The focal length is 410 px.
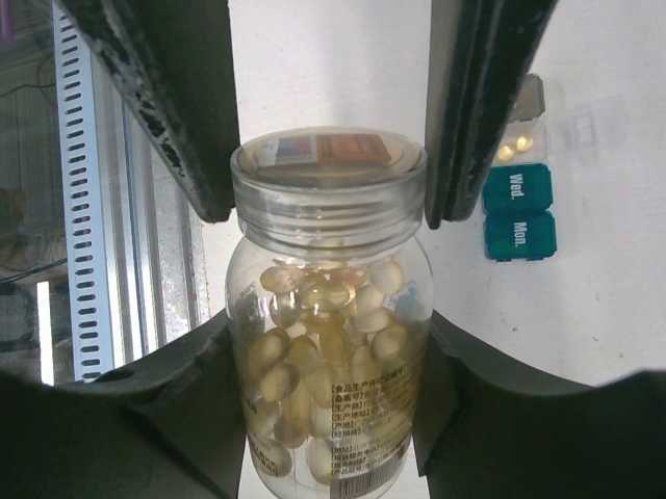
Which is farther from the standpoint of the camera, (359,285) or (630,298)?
(630,298)

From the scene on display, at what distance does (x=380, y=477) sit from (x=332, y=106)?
25.2 cm

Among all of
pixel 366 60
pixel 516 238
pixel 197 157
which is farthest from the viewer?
pixel 366 60

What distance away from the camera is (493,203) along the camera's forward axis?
0.247 meters

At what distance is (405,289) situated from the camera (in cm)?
8.5

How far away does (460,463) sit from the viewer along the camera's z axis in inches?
3.13

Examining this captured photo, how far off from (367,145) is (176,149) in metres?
0.038

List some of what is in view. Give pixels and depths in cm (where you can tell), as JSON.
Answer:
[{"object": "teal-blue two-cell box", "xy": [517, 217], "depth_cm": 24.3}, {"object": "small clear round vial", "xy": [333, 312]}, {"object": "grey-brown square cup", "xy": [531, 98], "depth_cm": 24.9}]

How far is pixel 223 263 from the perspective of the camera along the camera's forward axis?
0.305 m

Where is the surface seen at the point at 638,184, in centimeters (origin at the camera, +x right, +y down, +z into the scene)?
(19.0, -4.3, 25.1)

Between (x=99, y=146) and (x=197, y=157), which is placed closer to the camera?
(x=197, y=157)

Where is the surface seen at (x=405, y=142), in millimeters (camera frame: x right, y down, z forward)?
(15, -23, 86)

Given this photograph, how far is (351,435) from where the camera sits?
9.5cm

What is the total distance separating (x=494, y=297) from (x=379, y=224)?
21.5 cm

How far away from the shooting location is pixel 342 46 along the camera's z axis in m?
0.298

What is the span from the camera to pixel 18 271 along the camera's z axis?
0.377m

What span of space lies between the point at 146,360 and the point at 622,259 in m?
0.275

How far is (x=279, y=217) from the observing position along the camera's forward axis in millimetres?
74
